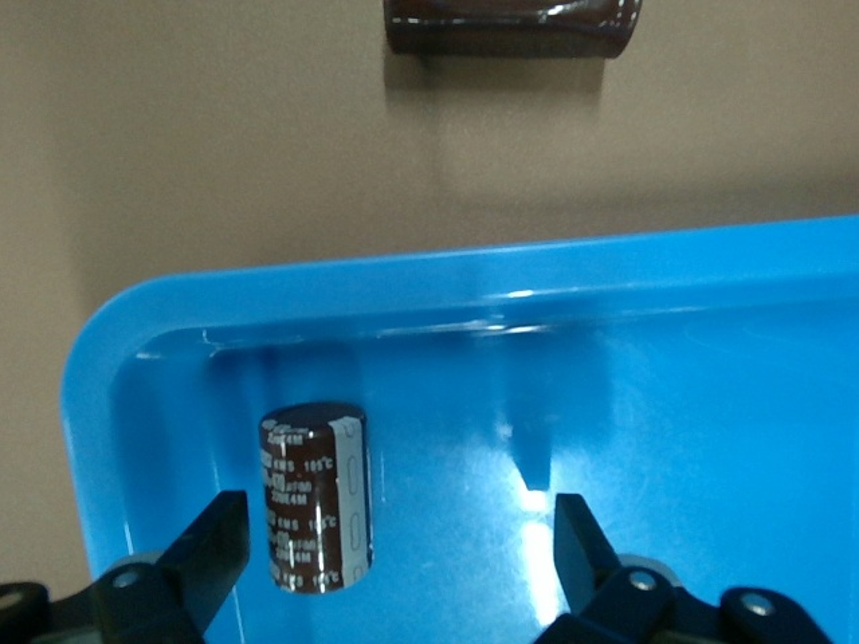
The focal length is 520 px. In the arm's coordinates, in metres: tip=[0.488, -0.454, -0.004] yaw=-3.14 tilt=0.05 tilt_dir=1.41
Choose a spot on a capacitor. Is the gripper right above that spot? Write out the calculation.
Capacitor: at (317, 498)
Going straight down, the gripper lands at: (401, 521)
Error right in the image ≈ -0.019 m
Error up in the image ≈ 0.022 m
Image right, in the arm's axes = (cos(yaw), sin(yaw)) = (cos(-3.14), sin(-3.14)) = (-1.000, -0.002)
Image up, in the arm's axes = (-sin(yaw), cos(yaw)) = (0.002, -1.000)
Move = error right × image right + error up × image up = -0.019 × (-1.000, -0.002) + 0.022 × (0.002, -1.000) = (0.019, -0.022) m
New position = tip + move = (0.488, -0.454) + (0.019, -0.022) = (0.507, -0.476) m
Distance to move = √(0.019² + (-0.022)²) = 0.029 m
Lined up (within 0.02 m)? 0.029 ≥ 0.02, so no
